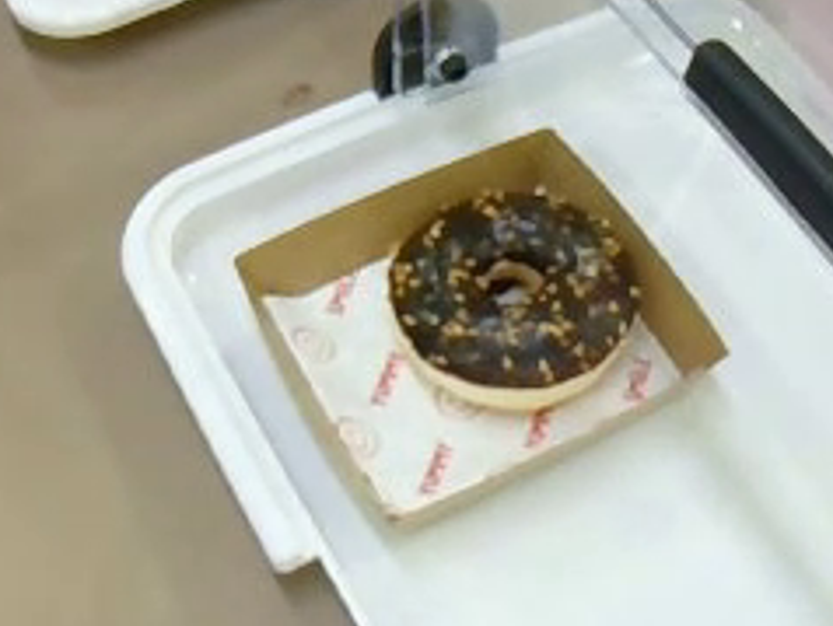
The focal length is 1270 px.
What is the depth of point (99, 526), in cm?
44.9
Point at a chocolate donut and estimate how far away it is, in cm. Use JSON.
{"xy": [512, 285], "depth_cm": 47.7}
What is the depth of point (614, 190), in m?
0.533
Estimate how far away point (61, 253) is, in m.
0.509
